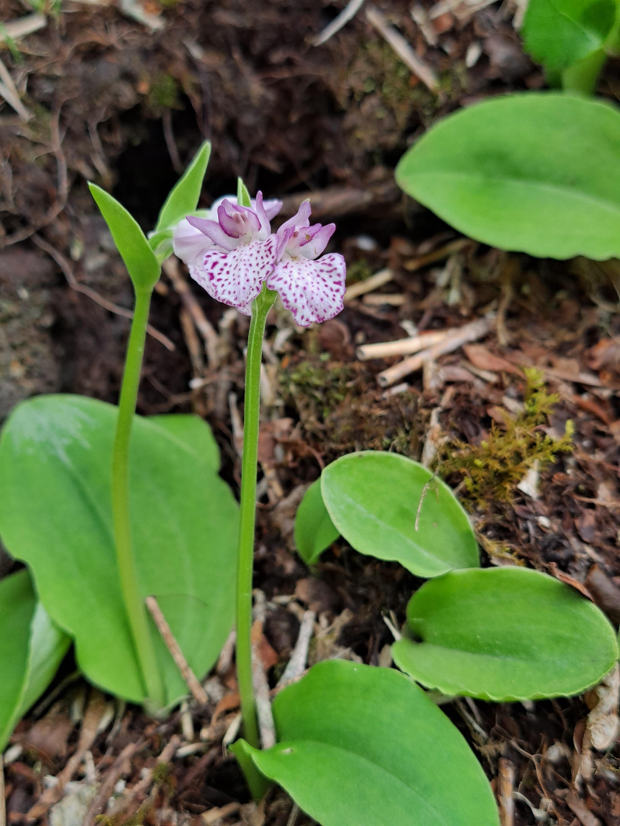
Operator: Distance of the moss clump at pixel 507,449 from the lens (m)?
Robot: 0.148 m.
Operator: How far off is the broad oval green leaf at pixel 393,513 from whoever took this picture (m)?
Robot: 0.137 m.
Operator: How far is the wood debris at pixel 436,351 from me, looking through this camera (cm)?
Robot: 16.9 cm.
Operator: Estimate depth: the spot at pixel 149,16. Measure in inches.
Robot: 7.4 in.
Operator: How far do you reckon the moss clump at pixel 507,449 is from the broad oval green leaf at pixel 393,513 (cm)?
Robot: 2.6 cm.
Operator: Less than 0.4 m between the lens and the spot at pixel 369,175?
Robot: Yes.
